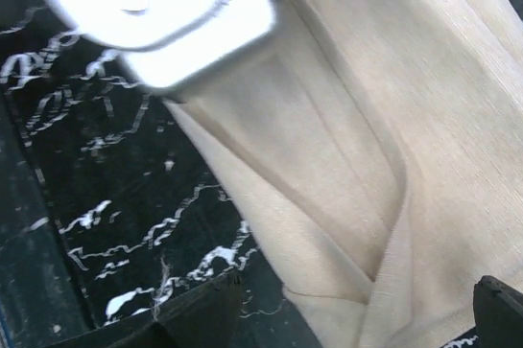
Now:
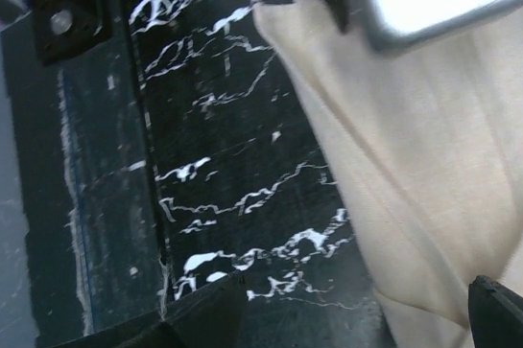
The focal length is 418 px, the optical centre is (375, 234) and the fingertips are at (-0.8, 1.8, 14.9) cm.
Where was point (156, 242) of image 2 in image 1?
[74, 294]
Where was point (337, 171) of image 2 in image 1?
[227, 185]
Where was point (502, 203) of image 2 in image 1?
[386, 182]
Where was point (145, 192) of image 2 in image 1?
[53, 247]
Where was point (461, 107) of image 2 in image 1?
[332, 102]
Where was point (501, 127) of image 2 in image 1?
[370, 112]
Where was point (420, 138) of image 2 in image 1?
[300, 138]
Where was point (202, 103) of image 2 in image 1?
[91, 147]
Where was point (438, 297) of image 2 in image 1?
[338, 282]
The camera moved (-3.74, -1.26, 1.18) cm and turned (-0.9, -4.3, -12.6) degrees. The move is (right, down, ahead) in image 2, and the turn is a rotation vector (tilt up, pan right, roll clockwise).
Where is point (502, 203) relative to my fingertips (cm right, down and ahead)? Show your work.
Same point in image 1: (386, 182)
Lens distortion: small
With the camera's turn undone = (386, 182) rotated by (0.9, 4.3, 12.6) degrees = (429, 182)
Shift in x = 429 - 502 = -73 px
Pixels from centre = 429 - 375 = 54 px
Depth = (focal length * move right - pixels from centre * move ahead) / shift = (418 * (-3.74) - 54 * 1.18) / (-73) = (-1563.32 - 63.72) / (-73) = -1627.04 / (-73) = 22.3 cm
Right of the camera = (x - centre x) * depth / focal length = (502 - 375) * 22.3 / 418 = 6.8 cm
Down from the camera = (y - centre y) * depth / focal length = (203 - 234) * 22.3 / 418 = -1.7 cm
From the fingertips = (right, down, depth) - fingertips = (6.8, -1.7, 22.3) - (-0.8, 1.8, 14.9) = (7.6, -3.5, 7.4) cm
Between the fingers? no
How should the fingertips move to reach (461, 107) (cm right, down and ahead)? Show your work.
Same point in image 1: (332, 102)
Lens distortion: small
With the camera's turn undone = (332, 102) rotated by (0.9, 4.3, 12.6) degrees = (394, 92)
Shift in x = 394 - 461 = -67 px
Pixels from centre = 394 - 375 = 19 px
Depth = (focal length * move right - pixels from centre * move ahead) / shift = (418 * (-3.74) - 19 * 1.18) / (-67) = (-1563.32 - 22.42) / (-67) = -1585.74 / (-67) = 23.7 cm
Right of the camera = (x - centre x) * depth / focal length = (461 - 375) * 23.7 / 418 = 4.9 cm
Down from the camera = (y - centre y) * depth / focal length = (107 - 234) * 23.7 / 418 = -7.2 cm
From the fingertips = (right, down, depth) - fingertips = (4.9, -7.2, 23.7) - (-0.8, 1.8, 14.9) = (5.7, -9.0, 8.8) cm
Between the fingers? no
